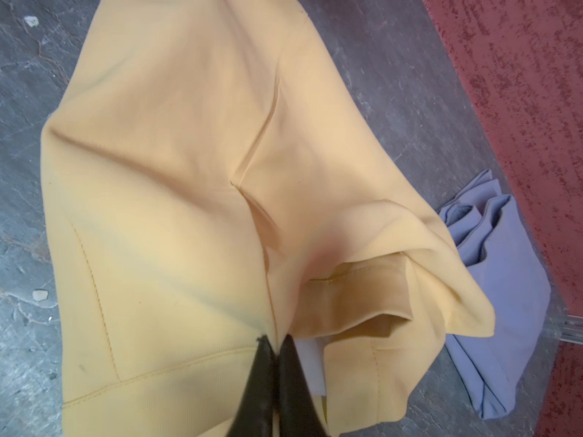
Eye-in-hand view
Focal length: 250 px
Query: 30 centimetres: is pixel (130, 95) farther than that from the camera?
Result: No
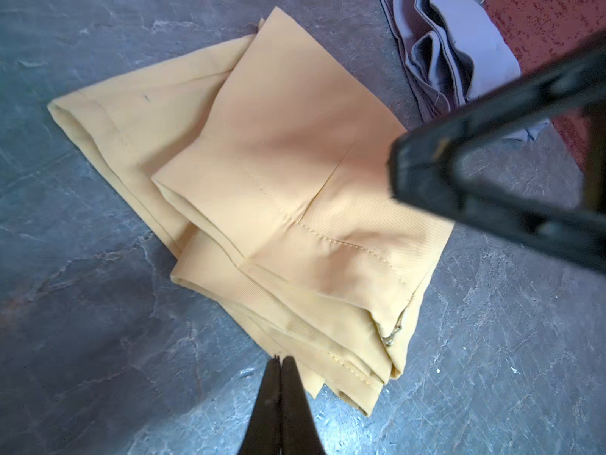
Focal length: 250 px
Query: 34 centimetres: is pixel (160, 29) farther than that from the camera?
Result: No
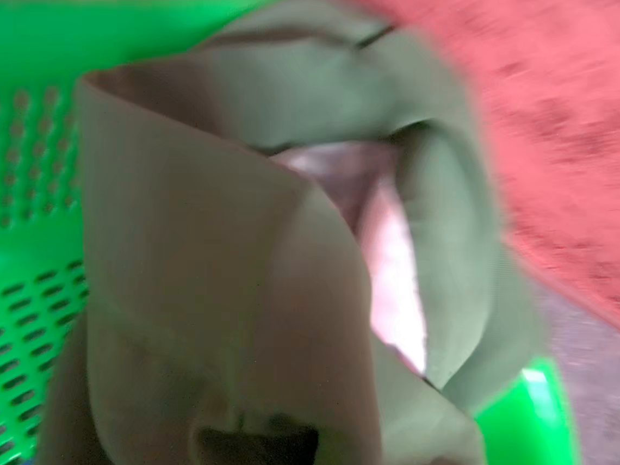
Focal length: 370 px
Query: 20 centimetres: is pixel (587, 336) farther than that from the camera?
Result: Yes
